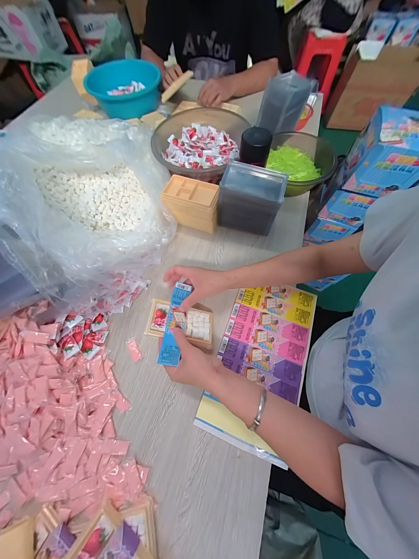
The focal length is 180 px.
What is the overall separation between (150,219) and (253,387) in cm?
44.2

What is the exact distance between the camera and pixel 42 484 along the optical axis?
30.4 cm

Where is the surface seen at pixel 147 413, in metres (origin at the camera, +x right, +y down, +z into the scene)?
(-0.119, 0.257, 0.351)

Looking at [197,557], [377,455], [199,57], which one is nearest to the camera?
[377,455]

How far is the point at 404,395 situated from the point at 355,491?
0.126 metres

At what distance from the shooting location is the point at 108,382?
1.209 feet

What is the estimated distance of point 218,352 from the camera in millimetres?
387

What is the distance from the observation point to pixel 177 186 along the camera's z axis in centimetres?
46.5

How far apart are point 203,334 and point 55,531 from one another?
369 mm

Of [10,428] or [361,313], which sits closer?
[361,313]

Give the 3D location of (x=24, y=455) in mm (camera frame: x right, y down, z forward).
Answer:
(-311, 296, 307)

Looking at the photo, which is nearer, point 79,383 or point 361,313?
point 361,313

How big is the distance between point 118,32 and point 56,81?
503 millimetres

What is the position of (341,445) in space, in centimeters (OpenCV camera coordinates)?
(17.0, 21.5, 23.6)

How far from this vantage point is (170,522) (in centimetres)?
29.3

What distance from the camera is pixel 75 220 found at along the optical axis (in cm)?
47.6

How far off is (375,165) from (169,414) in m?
0.768

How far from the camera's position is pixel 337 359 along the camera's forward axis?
345 millimetres

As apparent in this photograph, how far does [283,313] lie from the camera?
0.418 m

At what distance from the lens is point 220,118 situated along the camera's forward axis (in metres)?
0.699

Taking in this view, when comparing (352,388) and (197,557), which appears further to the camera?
(197,557)

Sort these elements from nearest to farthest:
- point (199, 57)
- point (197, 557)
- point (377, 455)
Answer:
point (377, 455) → point (197, 557) → point (199, 57)

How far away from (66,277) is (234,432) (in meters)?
0.425
